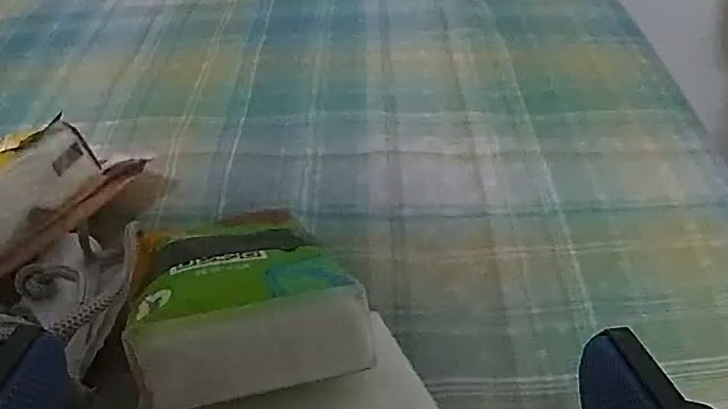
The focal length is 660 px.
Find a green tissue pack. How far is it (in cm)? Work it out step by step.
Pixel: (241, 309)
Edge pixels: (128, 322), (366, 300)
Size in pixels = √((366 - 128)² + (322 - 300)²) = 239 px
Actual size ≈ 5.3 cm
Depth = focal length × actual size / size in pixels = 660 × 5.3 / 239 = 14.6 cm
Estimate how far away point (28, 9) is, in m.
0.401
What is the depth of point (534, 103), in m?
0.279
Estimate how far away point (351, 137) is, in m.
0.267
